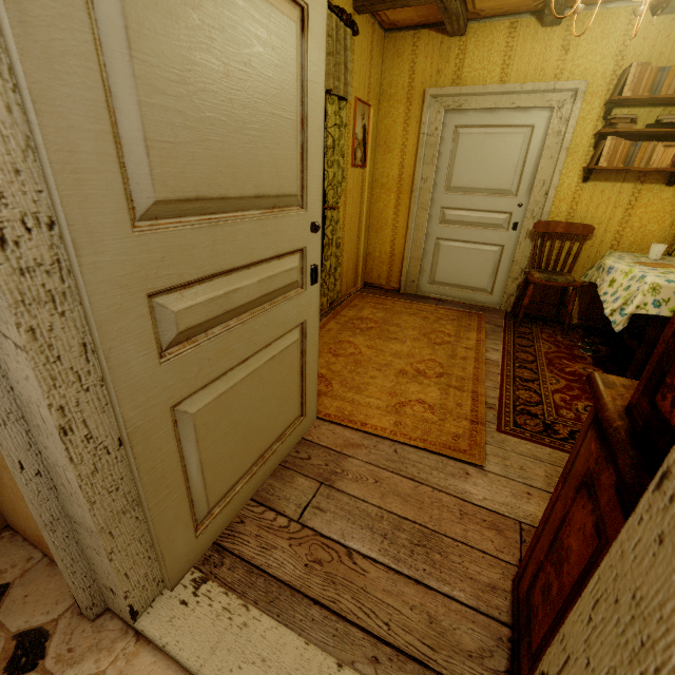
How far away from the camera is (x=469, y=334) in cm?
350

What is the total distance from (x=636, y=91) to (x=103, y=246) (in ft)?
14.0

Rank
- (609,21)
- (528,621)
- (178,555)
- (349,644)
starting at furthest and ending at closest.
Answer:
(609,21) → (178,555) → (349,644) → (528,621)

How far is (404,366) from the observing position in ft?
9.33

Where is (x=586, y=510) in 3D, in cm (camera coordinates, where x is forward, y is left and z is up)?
(86, -64, -44)

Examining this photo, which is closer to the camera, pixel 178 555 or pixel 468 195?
pixel 178 555

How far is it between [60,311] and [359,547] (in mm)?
1384

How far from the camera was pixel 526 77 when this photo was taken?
3.38 meters

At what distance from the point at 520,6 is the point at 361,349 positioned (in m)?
3.49

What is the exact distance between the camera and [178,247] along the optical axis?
0.94 metres

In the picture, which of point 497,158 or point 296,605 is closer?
point 296,605

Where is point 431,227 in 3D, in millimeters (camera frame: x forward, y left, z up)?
(4328, -1211, 1413)

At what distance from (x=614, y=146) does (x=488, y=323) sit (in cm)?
195

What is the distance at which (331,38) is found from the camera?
2545 mm

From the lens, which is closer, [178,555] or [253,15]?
[253,15]

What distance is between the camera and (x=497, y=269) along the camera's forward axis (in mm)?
4199

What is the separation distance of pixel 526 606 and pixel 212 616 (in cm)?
107

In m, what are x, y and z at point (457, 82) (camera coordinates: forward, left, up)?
(3.63, -1.29, 2.74)

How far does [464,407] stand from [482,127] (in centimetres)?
322

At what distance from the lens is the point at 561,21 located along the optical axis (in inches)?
122

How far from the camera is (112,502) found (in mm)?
964

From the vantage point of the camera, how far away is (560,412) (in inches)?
93.1

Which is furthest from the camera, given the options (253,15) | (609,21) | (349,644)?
(609,21)
